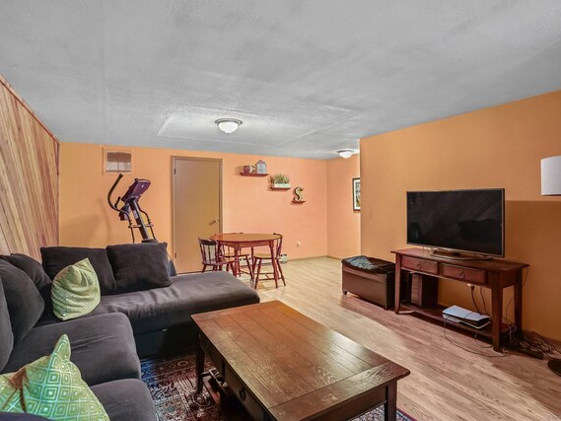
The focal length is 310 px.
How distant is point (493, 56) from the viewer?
1.99m

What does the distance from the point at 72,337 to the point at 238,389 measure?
111cm

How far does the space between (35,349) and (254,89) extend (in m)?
2.29

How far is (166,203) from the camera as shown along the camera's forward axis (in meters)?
5.29

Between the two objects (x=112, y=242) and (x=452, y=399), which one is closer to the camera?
(x=452, y=399)

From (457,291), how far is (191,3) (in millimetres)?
3508

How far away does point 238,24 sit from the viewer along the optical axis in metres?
1.65

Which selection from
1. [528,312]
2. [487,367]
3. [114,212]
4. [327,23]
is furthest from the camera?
[114,212]

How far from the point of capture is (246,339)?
1.74 m

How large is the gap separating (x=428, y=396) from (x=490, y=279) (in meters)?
1.17

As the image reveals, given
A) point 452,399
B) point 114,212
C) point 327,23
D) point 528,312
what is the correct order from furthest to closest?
point 114,212 → point 528,312 → point 452,399 → point 327,23

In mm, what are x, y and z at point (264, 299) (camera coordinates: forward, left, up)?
(3972, 202, -1143)

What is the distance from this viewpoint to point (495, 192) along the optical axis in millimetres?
2713

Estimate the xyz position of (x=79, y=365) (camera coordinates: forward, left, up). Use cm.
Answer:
(155, 100, -77)

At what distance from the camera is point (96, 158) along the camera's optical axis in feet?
15.9

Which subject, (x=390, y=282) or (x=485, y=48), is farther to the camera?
(x=390, y=282)

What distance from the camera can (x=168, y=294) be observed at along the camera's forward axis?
2676 mm

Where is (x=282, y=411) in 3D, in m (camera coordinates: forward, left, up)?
(1.15, -0.01, -0.75)

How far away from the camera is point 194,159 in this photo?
5.47 m

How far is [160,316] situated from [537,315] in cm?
325

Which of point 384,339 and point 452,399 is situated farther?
point 384,339

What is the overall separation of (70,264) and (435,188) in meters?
3.76

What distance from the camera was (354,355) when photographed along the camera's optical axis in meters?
1.56
